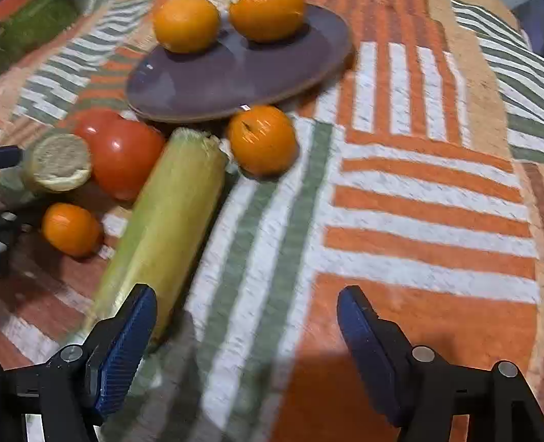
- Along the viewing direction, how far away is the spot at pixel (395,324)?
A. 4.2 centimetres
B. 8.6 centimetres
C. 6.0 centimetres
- B. 8.6 centimetres
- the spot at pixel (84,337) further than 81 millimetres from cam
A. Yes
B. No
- A. Yes
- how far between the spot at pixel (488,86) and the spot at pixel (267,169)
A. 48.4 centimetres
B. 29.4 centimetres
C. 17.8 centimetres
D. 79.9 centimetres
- C. 17.8 centimetres
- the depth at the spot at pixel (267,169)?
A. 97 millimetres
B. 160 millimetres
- B. 160 millimetres
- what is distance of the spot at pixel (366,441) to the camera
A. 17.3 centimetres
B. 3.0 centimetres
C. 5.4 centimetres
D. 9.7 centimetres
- D. 9.7 centimetres
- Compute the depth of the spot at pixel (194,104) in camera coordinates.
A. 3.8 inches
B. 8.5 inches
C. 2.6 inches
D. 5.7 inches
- B. 8.5 inches
